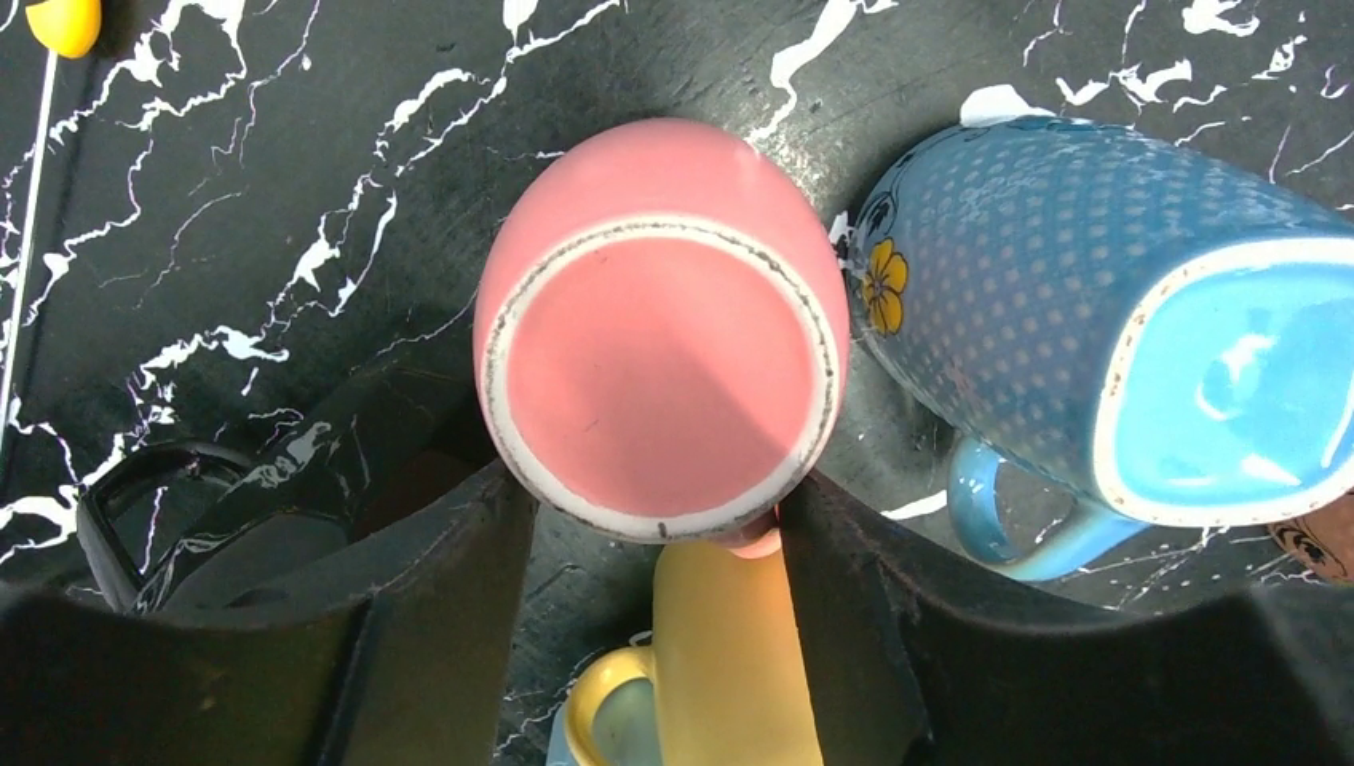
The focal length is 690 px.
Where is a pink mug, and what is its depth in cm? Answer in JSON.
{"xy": [658, 353], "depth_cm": 10.5}
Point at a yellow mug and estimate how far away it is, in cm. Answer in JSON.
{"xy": [719, 655], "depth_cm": 17.6}
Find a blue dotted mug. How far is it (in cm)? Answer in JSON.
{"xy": [1086, 319], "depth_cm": 11.1}
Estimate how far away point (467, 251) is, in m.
0.205
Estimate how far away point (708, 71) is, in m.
0.186
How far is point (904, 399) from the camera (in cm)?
22.1
